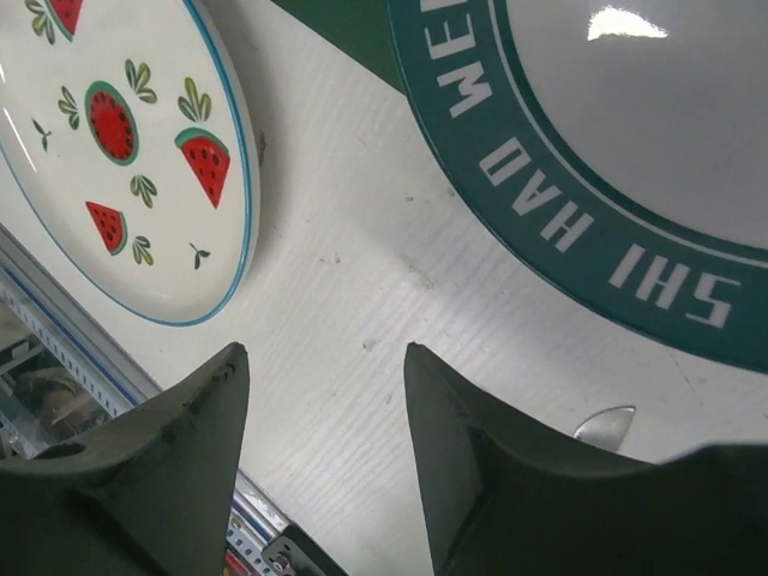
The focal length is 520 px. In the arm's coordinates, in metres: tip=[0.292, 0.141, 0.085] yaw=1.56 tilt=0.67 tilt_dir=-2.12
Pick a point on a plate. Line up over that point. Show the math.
Plate: pixel (108, 83)
Where the gripper would land: (426, 262)
Error right in the picture ≈ -0.171 m
Error up in the picture ≈ 0.048 m
Picture right, in the arm's axes = (cos(yaw), sin(yaw)) = (cos(1.56), sin(1.56)) = (0.011, 1.000)
Picture up, in the arm's axes = (-sin(yaw), cos(yaw)) = (-1.000, 0.011)
Move = error right · picture right + error up · picture up = -0.171 · (0.011, 1.000) + 0.048 · (-1.000, 0.011) = (-0.050, -0.170) m
New position = tip + move = (0.292, 0.141) + (-0.050, -0.170) = (0.242, -0.029) m
Distance to move = √((-0.050)² + (-0.170)²) = 0.177 m
Lined up before moving (within 0.02 m)? 0.177 ≥ 0.02, so no
